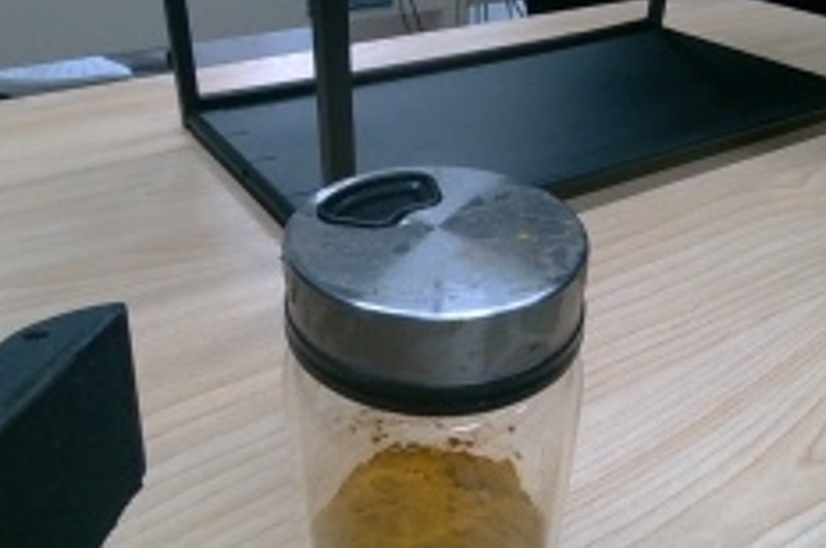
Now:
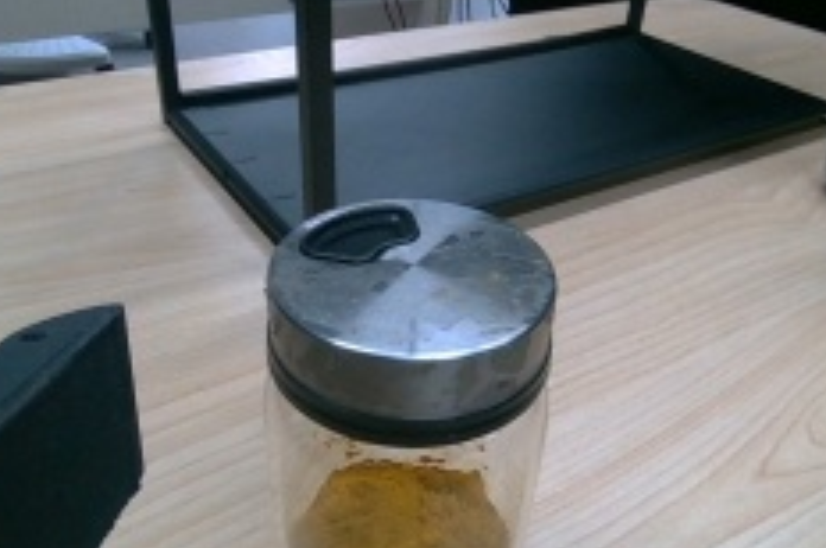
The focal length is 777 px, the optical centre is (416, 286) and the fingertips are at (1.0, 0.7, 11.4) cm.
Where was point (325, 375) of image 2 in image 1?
[346, 340]
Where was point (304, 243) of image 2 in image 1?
[321, 209]
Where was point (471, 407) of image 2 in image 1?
[502, 371]
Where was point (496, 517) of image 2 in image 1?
[530, 504]
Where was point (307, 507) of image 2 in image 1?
[332, 497]
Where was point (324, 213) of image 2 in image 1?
[341, 181]
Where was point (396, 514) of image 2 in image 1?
[425, 502]
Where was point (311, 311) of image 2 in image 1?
[329, 273]
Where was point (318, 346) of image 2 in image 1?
[337, 309]
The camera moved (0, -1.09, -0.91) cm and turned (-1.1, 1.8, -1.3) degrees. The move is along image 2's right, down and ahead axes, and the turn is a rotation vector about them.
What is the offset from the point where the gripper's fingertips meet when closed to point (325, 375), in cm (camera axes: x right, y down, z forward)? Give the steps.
Match in image 1: (346, 340)
Lens distortion: small
Corrected for the turn = (346, 340) rotated by (1.1, -1.8, 1.3) degrees = (320, 323)
Disparity in y = 323 - 375 = -52 px
Pixels from centre = 323 - 286 = 37 px
Depth = (focal length * move down - pixels from centre * move ahead) / disparity = (777 * (-1.09) - 37 * (-0.91)) / (-52) = (-846.93 - (-33.67)) / (-52) = -813.26 / (-52) = 15.6 cm
Right of the camera = (x - centre x) * depth / focal length = (325 - 416) * 15.6 / 777 = -1.8 cm
Down from the camera = (y - centre y) * depth / focal length = (375 - 286) * 15.6 / 777 = 1.8 cm
From the fingertips = (right, down, depth) - fingertips = (-1.8, 1.8, 15.6) - (1.0, 0.7, 11.4) = (-2.8, 1.1, 4.2) cm
Would the fingertips close on that exact spot? no
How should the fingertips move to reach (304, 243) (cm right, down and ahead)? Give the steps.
Match in image 1: (321, 209)
Lens distortion: small
Corrected for the turn = (321, 209) rotated by (1.1, -1.8, 1.3) degrees = (298, 191)
Disparity in y = 191 - 243 = -52 px
Pixels from centre = 191 - 286 = -95 px
Depth = (focal length * move down - pixels from centre * move ahead) / disparity = (777 * (-1.09) - (-95) * (-0.91)) / (-52) = (-846.93 - 86.45) / (-52) = -933.38 / (-52) = 17.9 cm
Right of the camera = (x - centre x) * depth / focal length = (304 - 416) * 17.9 / 777 = -2.6 cm
Down from the camera = (y - centre y) * depth / focal length = (243 - 286) * 17.9 / 777 = -1.0 cm
From the fingertips = (right, down, depth) - fingertips = (-2.6, -1.0, 17.9) - (1.0, 0.7, 11.4) = (-3.6, -1.7, 6.5) cm
Would the fingertips close on that exact spot? no
